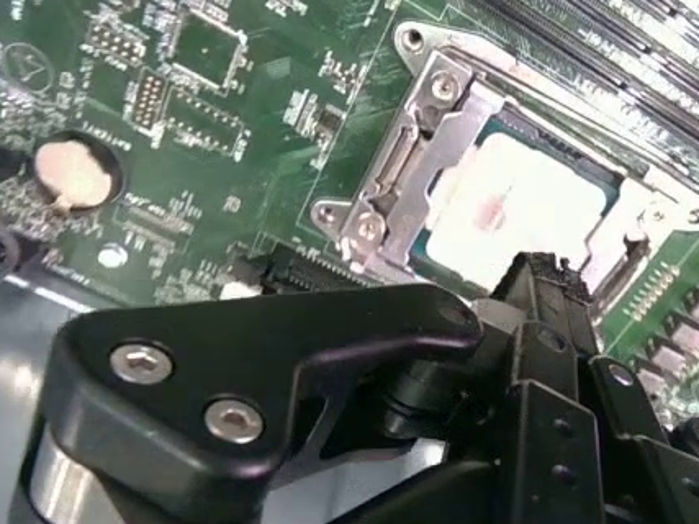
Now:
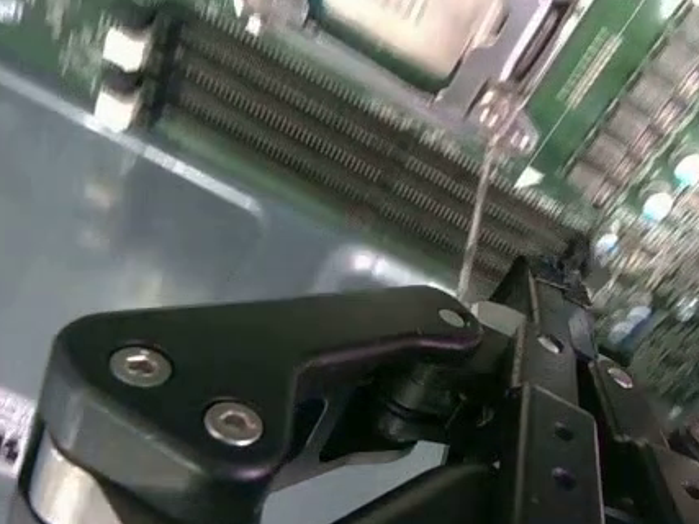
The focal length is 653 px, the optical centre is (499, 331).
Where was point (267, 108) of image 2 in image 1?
hidden
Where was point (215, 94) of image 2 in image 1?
hidden
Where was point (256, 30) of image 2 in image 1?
[357, 270]
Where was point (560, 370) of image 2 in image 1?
on the gripper
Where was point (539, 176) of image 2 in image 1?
hidden
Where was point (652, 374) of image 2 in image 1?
out of view
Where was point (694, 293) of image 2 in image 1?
out of view
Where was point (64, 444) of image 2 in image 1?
on the gripper
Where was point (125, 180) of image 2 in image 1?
hidden
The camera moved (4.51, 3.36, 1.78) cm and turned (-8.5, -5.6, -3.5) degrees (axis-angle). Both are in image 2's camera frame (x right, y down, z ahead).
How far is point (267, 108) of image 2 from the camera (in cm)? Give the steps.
Match in image 1: hidden, so can't triangulate
Depth by eye ≈ 19.6 cm
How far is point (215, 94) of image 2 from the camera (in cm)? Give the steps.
Match in image 1: hidden, so can't triangulate
Depth by eye ≈ 19.5 cm
